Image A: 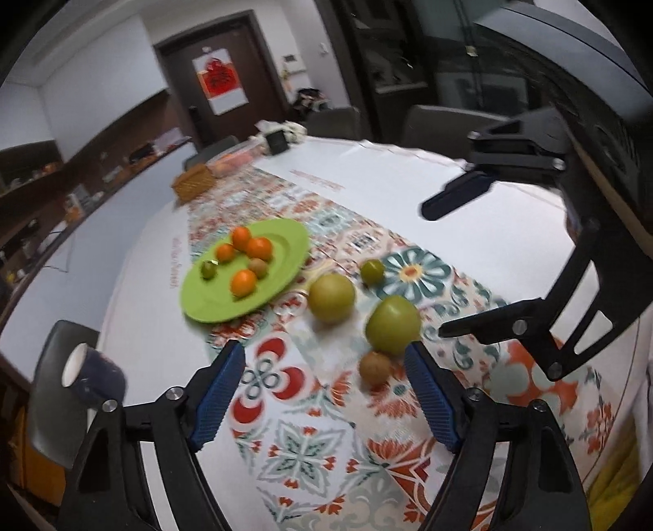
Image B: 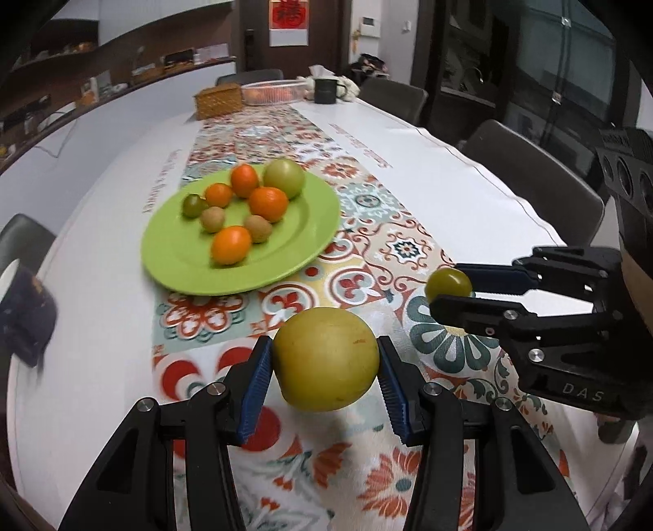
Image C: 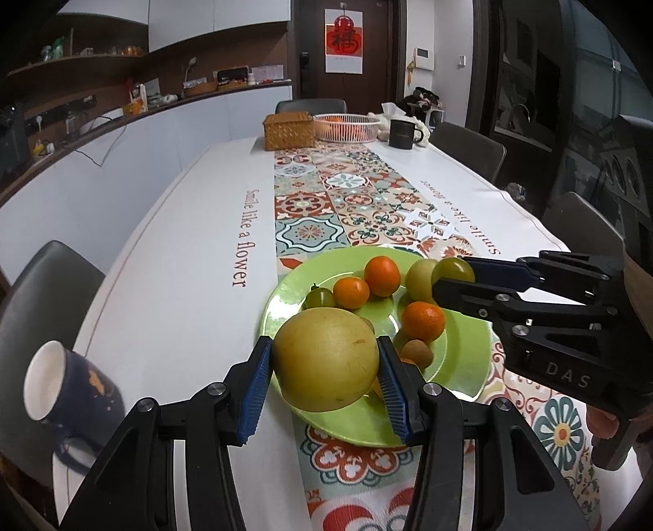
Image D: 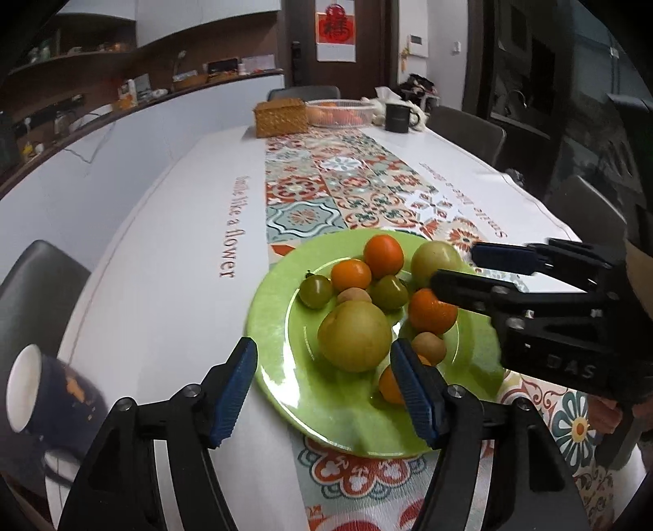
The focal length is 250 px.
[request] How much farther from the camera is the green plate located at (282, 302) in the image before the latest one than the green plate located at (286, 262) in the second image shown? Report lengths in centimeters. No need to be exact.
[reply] 4 centimetres
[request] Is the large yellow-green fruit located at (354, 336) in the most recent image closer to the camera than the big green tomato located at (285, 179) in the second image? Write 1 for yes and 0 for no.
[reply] 1
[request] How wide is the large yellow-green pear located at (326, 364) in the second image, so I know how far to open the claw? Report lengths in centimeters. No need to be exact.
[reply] 5 centimetres
